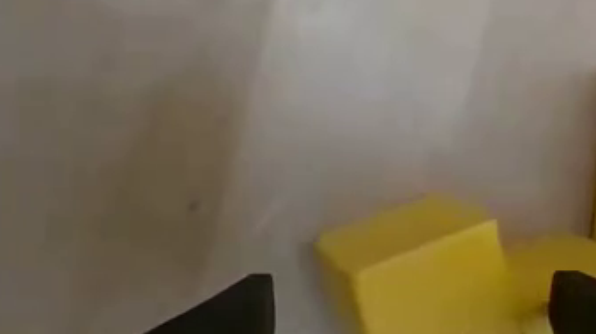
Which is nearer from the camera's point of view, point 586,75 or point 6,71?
point 6,71

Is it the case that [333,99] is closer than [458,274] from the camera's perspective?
No

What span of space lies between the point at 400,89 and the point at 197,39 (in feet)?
0.14

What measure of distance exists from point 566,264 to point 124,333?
95 millimetres

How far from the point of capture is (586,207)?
0.14m

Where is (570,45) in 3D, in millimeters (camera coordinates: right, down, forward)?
(65, -29, 131)

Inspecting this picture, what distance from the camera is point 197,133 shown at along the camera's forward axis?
0.392 ft

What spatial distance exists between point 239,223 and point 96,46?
4.4 centimetres

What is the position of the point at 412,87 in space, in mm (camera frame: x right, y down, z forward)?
(26, -18, 126)

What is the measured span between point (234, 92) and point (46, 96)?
0.114 ft

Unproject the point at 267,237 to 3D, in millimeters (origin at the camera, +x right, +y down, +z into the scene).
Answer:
(-6, 15, 125)

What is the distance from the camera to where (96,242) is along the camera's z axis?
0.390ft

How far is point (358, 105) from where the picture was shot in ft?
0.41

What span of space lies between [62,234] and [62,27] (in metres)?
0.04

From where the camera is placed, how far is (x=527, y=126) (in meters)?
0.13

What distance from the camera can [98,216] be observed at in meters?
0.12

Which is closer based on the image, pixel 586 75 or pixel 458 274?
pixel 458 274

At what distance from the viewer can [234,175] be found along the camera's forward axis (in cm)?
12.2

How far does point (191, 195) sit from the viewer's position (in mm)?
121

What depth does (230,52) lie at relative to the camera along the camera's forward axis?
119 millimetres
